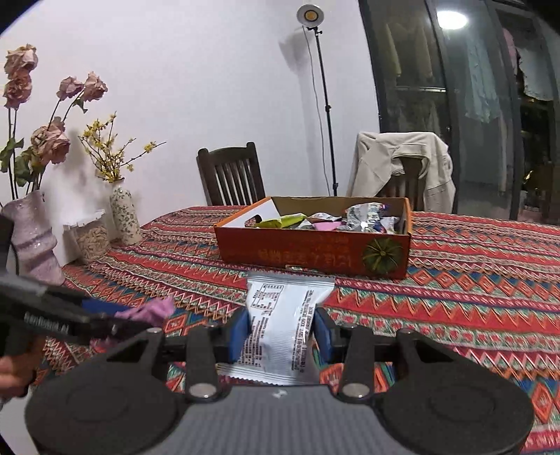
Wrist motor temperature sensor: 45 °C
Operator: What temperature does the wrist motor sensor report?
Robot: 45 °C
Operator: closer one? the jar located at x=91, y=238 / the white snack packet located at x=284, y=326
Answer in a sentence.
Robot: Between the jar located at x=91, y=238 and the white snack packet located at x=284, y=326, the one more in the foreground is the white snack packet.
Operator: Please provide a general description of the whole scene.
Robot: A black gripper holds a white and silver packet above a table covered with a red patterned cloth. A low orange-red box containing assorted items rests on the table, with vases of flowers to the left. Behind the table are dark wooden chairs, one draped with a pale garment, and tall dark-framed glass panels.
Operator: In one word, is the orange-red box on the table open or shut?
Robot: Open
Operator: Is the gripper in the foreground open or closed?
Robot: The gripper is closed around an object.
